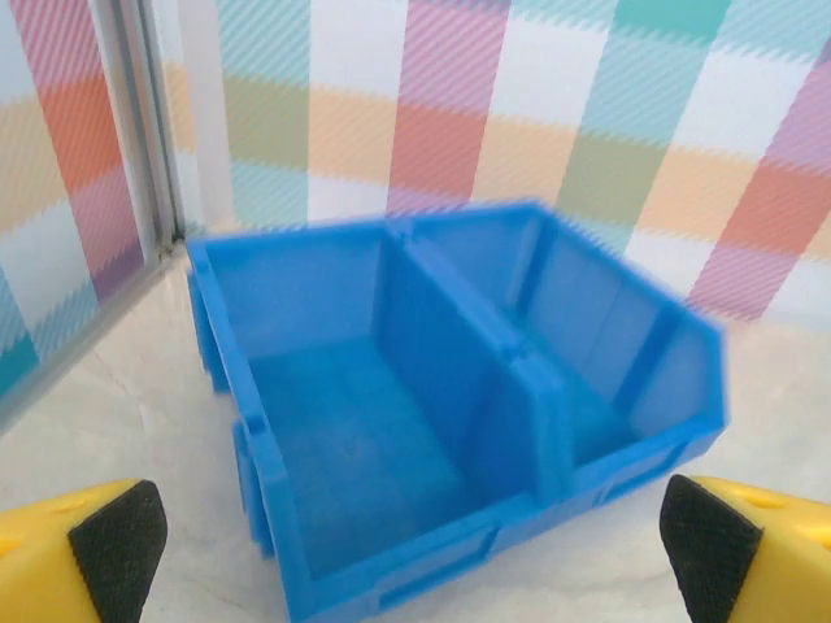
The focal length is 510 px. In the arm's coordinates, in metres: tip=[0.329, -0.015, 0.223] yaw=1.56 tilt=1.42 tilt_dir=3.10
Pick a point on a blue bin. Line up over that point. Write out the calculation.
Blue bin: at (427, 340)
Spot straight below the gripper: below the image
Error right in the image ≈ 0.034 m
Error up in the image ≈ 0.228 m
Image right, in the arm's axes = (cos(yaw), sin(yaw)) = (cos(1.56), sin(1.56)) = (0.011, 1.000)
Image up, in the arm's axes = (-sin(yaw), cos(yaw)) = (-1.000, 0.011)
Move = error right · image right + error up · image up = 0.034 · (0.011, 1.000) + 0.228 · (-1.000, 0.011) = (-0.228, 0.037) m
New position = tip + move = (0.329, -0.015) + (-0.228, 0.037) = (0.101, 0.022) m
Distance to move = √((-0.228)² + 0.037²) = 0.231 m
Lined up to begin with (within 0.02 m)? 0.231 ≥ 0.02, so no
